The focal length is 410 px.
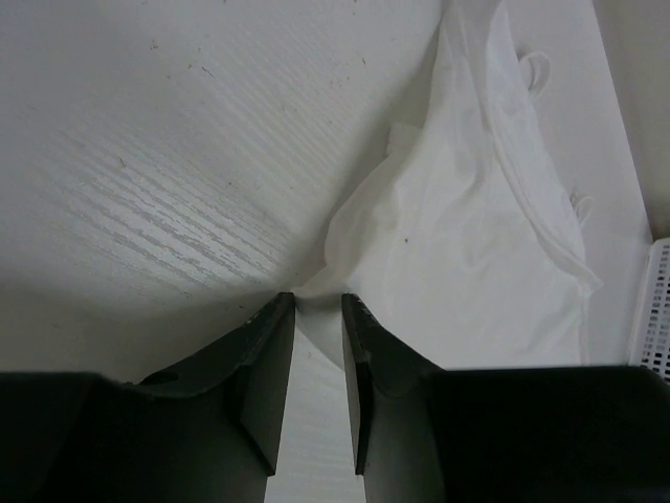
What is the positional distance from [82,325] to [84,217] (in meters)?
0.029

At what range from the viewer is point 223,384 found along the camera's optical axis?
2.66 inches

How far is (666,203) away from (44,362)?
0.748 m

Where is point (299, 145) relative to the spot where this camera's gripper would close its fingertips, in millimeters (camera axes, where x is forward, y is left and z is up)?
(2, 5, 58)

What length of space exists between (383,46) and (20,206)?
0.150 metres

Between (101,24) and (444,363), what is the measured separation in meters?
0.223

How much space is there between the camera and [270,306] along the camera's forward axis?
0.128 m

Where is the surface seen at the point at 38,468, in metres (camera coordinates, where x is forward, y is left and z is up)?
(0.030, 0.021, -0.016)

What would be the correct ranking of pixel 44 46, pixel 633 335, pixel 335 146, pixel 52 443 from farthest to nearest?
pixel 633 335 → pixel 335 146 → pixel 44 46 → pixel 52 443

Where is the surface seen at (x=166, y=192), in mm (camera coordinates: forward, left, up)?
(120, 47, 19)

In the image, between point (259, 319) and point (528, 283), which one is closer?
point (259, 319)

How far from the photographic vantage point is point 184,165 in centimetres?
12.3

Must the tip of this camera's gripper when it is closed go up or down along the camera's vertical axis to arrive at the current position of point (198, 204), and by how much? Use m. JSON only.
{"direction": "up", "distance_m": 0.033}

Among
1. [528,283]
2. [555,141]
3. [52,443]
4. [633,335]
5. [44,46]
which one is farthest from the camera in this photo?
[633,335]

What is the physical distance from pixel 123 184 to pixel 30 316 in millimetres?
40

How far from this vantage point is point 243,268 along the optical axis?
0.139m

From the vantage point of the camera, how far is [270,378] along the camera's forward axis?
0.358 feet

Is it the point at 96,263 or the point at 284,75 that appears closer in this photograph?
the point at 96,263

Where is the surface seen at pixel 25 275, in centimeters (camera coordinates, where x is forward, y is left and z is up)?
(9.8, 7.3, -0.4)

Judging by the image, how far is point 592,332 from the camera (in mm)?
441

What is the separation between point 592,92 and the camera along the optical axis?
374 millimetres

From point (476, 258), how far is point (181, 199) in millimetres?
185

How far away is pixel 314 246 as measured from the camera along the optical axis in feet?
0.526

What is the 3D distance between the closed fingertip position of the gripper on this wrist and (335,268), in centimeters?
2.4

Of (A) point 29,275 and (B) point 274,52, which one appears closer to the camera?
(A) point 29,275

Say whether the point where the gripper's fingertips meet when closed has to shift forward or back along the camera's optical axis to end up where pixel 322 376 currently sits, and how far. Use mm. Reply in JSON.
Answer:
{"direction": "forward", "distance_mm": 20}

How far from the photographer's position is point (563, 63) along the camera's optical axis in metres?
0.321
